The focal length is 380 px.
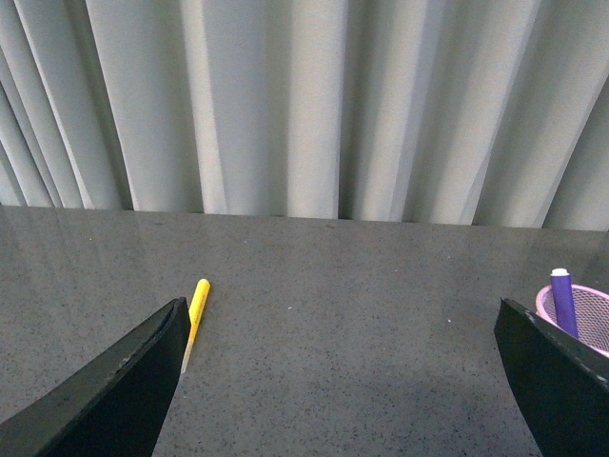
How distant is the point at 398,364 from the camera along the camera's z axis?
1.322 ft

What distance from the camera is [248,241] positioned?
0.597 m

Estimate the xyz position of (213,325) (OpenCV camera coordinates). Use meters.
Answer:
(-0.105, 0.105, 0.439)

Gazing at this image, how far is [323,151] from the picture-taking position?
1.953 feet

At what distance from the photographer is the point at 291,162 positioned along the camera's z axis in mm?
617

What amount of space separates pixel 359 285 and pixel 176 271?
251 millimetres

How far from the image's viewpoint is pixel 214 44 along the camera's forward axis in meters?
0.513

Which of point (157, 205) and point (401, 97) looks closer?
point (401, 97)

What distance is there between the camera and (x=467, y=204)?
0.648m

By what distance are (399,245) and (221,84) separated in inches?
14.31

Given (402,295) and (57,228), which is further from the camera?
(57,228)

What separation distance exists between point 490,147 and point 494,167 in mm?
69

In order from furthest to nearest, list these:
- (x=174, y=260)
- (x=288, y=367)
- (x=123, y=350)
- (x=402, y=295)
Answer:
(x=174, y=260), (x=402, y=295), (x=288, y=367), (x=123, y=350)

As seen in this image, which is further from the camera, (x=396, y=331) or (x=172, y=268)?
(x=172, y=268)

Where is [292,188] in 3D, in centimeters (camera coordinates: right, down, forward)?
(-2.0, -7.6, 64.2)

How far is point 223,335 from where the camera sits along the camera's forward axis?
425 mm

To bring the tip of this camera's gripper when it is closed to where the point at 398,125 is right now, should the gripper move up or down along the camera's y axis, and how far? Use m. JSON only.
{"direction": "up", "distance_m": 0.185}

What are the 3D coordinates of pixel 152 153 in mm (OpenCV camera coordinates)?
(-249, -132, 622)

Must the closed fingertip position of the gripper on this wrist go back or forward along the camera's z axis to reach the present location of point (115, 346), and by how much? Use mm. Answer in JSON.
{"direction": "back", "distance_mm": 23}

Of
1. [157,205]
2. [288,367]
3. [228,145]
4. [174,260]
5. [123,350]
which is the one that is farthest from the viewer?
[157,205]

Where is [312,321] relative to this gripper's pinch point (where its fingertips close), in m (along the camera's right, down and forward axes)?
(0.001, 0.082, 0.349)

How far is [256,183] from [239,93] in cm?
15.2

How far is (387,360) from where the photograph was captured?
406 millimetres

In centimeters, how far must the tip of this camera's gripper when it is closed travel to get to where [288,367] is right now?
31.4

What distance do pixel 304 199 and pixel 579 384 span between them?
582 millimetres

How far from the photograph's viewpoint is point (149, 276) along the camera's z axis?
1.681 feet

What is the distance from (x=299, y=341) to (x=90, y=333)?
0.763ft
